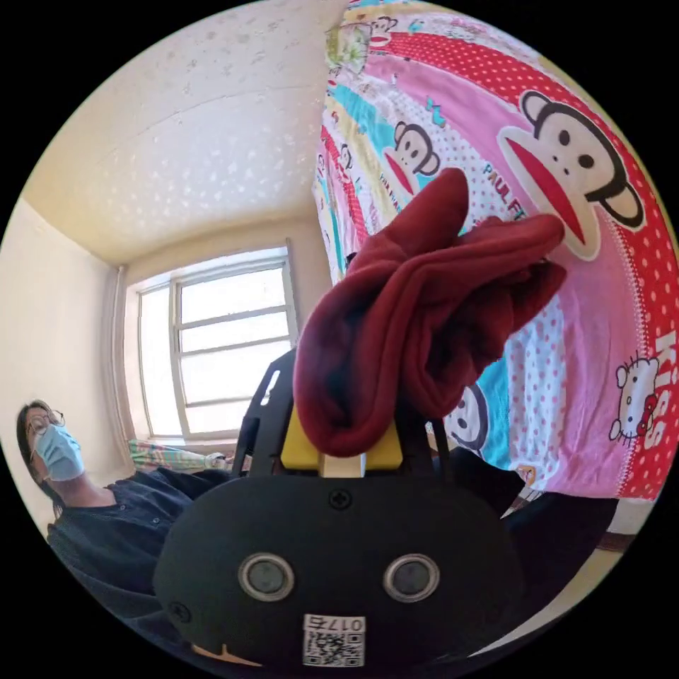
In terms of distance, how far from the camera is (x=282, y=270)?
1.834 meters

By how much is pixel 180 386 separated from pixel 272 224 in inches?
71.02

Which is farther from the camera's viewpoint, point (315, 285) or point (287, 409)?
point (315, 285)

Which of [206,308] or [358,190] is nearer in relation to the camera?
[358,190]

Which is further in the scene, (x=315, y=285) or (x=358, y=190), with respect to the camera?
(x=315, y=285)

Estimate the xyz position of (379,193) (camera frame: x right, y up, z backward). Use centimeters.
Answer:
(11.2, 42.6, -44.2)

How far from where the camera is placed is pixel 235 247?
5.002 feet

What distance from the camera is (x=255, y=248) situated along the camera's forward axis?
156.2 cm

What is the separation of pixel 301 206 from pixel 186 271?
4.154 ft

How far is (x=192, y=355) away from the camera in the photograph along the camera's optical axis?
160.4 cm

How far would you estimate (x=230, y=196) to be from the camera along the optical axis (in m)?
1.127

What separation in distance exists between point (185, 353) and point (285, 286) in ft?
3.947

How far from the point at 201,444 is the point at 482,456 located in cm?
201.5

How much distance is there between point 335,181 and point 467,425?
3.531 ft

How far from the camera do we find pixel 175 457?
4.001ft

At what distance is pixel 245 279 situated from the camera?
1.772 metres

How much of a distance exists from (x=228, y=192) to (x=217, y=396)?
68.75 inches

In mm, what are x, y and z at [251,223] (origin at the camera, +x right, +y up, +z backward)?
(-808, 1148, -1509)

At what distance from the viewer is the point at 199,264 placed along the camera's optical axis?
57.94 inches

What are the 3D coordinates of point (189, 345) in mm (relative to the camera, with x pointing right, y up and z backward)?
(-1474, 21, -1618)

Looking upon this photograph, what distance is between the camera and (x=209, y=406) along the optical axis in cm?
160.7

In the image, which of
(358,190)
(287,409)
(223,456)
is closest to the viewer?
(287,409)

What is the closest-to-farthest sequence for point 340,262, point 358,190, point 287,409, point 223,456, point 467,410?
point 287,409, point 467,410, point 358,190, point 340,262, point 223,456
